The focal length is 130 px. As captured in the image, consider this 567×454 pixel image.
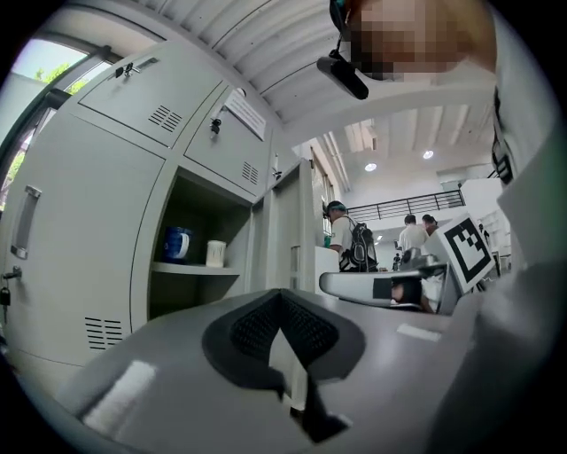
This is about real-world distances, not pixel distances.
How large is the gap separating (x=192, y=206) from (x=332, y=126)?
171.6cm

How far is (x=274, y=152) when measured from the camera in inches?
22.45

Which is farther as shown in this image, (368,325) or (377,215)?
(377,215)

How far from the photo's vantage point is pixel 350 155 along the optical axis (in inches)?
191.28

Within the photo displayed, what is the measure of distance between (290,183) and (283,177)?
22mm

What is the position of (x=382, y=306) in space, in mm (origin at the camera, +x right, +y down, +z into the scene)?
(94, 76, 96)

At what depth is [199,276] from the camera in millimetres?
566

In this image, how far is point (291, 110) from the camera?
1.407 metres

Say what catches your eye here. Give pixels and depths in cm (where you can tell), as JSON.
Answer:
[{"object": "open locker", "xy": [199, 235], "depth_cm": 60.1}, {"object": "window", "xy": [49, 61]}]

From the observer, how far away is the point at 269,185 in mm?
509

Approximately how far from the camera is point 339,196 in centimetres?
648.5

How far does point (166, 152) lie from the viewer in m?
0.212

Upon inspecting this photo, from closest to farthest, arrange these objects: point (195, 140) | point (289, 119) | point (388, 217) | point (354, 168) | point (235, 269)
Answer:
point (195, 140) → point (235, 269) → point (289, 119) → point (388, 217) → point (354, 168)

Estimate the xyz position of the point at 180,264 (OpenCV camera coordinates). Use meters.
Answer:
(-0.255, 0.100, 0.282)

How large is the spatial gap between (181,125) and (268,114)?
150.6 centimetres

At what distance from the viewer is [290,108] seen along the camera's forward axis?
1.381 m

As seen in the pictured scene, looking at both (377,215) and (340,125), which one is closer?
(340,125)

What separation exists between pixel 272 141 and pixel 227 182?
37.9 cm
